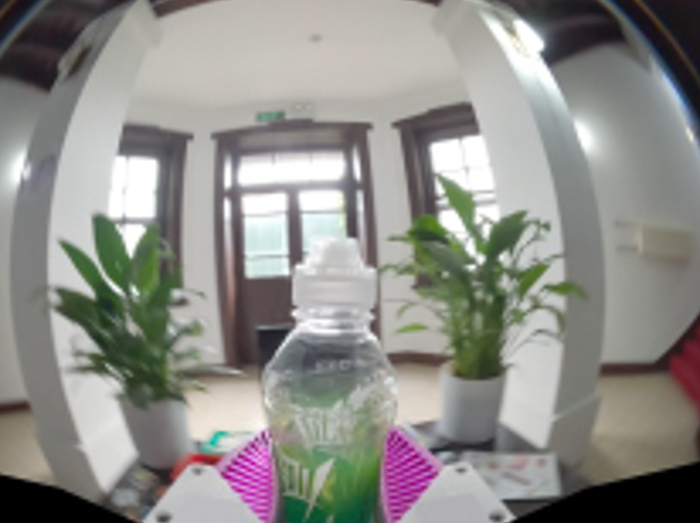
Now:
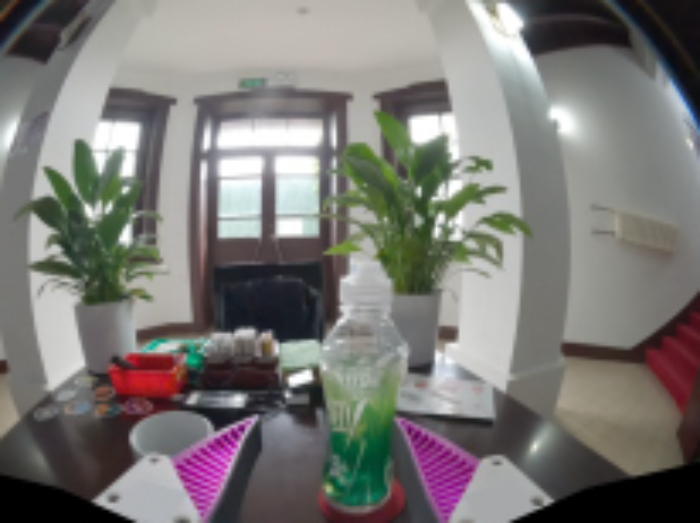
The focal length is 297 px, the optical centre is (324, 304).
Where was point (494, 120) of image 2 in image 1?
[530, 155]
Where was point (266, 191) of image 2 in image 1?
[292, 228]
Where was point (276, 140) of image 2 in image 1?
[299, 175]
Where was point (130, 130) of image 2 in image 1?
[148, 168]
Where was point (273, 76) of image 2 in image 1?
[290, 107]
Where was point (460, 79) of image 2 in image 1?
[488, 106]
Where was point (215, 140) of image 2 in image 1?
[237, 177]
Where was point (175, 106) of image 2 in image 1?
[192, 142]
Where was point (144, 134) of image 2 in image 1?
[163, 171]
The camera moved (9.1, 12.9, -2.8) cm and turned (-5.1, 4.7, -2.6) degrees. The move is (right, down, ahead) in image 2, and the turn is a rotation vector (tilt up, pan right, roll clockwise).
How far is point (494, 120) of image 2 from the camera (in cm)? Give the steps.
Same point in image 1: (530, 155)
Lens distortion: too large to triangulate
Estimated depth ≈ 95.2 cm
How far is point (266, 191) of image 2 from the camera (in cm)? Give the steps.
Same point in image 1: (292, 228)
Lens distortion: small
Without the rotation = (292, 228) rotated by (5.1, -4.7, 2.6) degrees = (270, 196)
Disparity in y = 196 − 191 = 5 px, too small to triangulate
Estimated depth ≈ 344.6 cm
